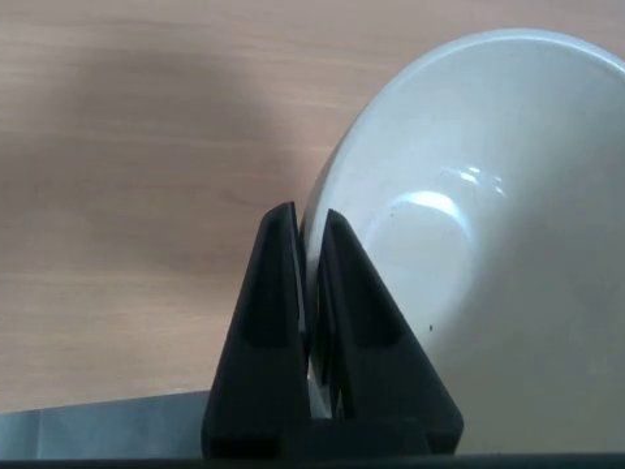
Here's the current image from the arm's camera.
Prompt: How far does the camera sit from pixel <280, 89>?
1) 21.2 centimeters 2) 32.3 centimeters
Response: 2) 32.3 centimeters

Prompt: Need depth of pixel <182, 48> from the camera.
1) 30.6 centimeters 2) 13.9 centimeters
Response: 1) 30.6 centimeters

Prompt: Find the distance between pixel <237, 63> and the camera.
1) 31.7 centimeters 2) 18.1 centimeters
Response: 1) 31.7 centimeters

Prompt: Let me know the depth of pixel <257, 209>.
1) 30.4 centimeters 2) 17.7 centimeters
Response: 1) 30.4 centimeters

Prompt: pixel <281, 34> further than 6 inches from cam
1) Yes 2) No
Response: 1) Yes

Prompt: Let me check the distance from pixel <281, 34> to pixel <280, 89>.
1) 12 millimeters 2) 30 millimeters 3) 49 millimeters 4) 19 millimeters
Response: 3) 49 millimeters

